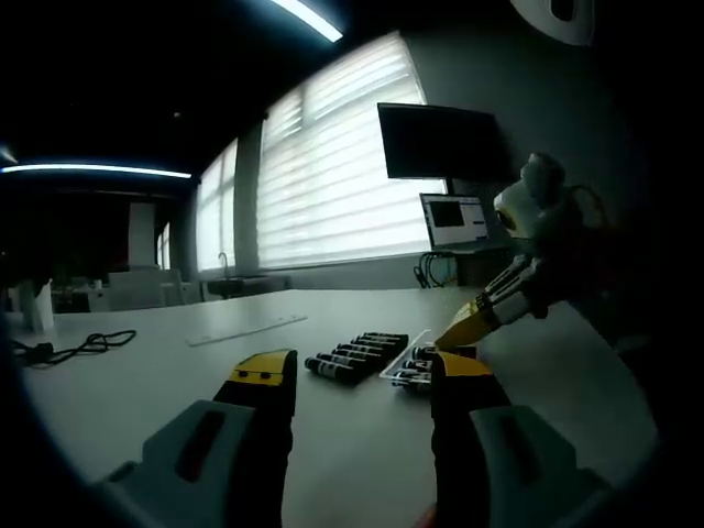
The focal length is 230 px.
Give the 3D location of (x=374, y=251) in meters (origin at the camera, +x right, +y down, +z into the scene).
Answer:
(0.099, -0.096, 1.401)

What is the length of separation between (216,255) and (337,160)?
89.07 inches

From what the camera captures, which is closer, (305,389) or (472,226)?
(305,389)

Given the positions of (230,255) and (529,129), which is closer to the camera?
(529,129)

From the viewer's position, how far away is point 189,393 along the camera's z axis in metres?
0.18

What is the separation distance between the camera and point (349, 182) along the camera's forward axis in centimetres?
146.0

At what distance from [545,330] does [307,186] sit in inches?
68.27

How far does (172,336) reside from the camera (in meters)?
0.42

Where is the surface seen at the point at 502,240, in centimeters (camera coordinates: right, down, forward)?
(64.2, -12.0, 88.7)

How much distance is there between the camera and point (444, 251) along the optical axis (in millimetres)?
806

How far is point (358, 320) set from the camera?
1.609ft

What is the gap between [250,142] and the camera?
2.14m

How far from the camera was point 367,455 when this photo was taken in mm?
111

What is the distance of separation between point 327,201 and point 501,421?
163.3cm

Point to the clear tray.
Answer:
(416,369)

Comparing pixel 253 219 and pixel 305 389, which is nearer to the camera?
pixel 305 389

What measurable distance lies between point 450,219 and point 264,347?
0.81 meters

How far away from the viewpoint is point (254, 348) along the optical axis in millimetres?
351
